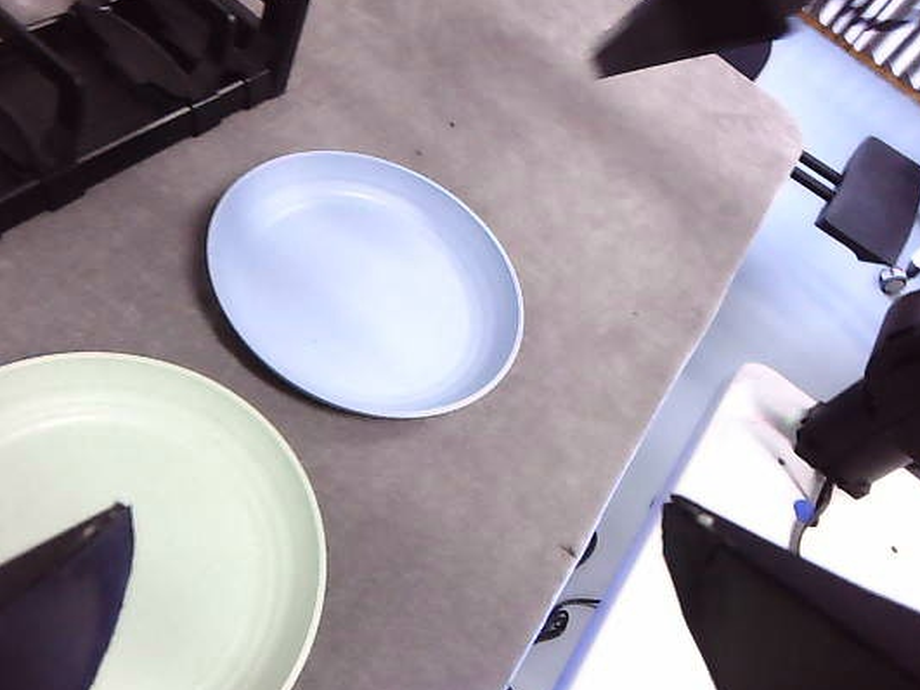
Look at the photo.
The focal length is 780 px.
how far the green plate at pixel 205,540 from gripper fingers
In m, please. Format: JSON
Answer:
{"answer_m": 0.263}
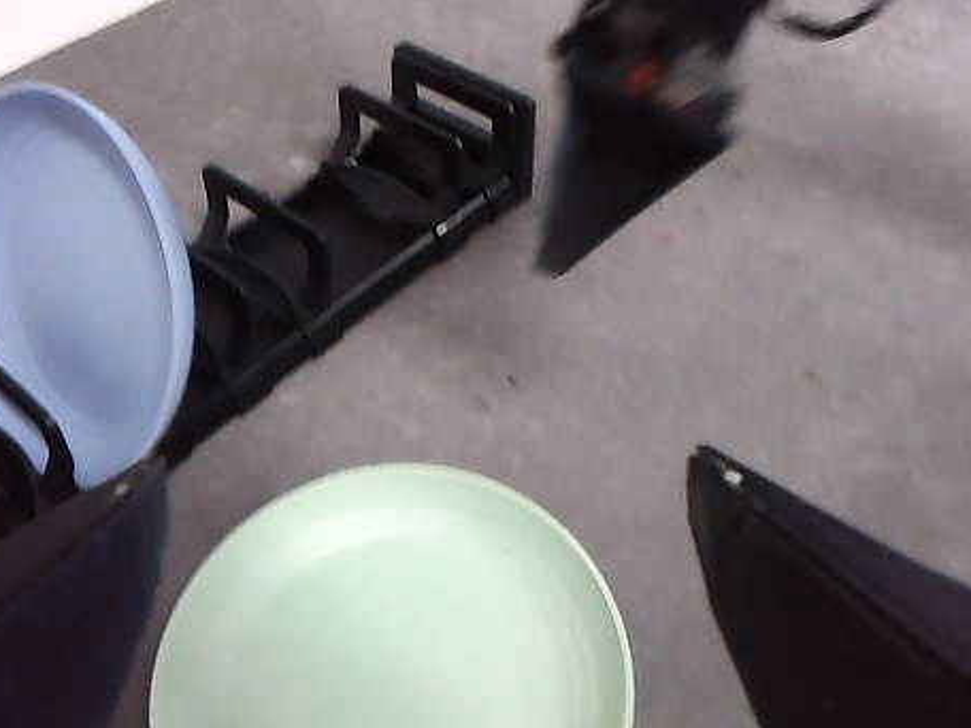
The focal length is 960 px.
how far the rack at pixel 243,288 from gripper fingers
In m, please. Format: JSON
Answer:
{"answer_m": 0.385}
